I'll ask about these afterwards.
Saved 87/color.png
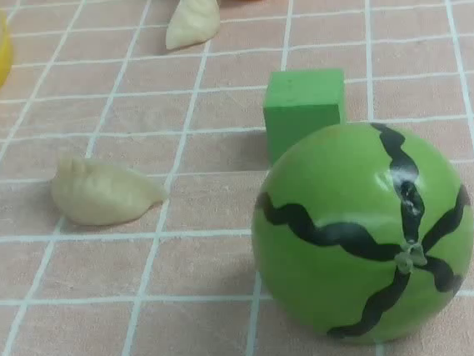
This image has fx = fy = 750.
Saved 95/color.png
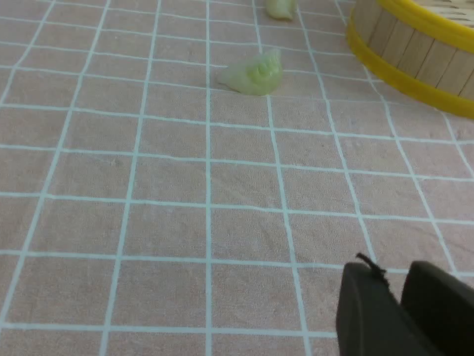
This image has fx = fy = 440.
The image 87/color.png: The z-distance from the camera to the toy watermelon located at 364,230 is 9.1 inches.
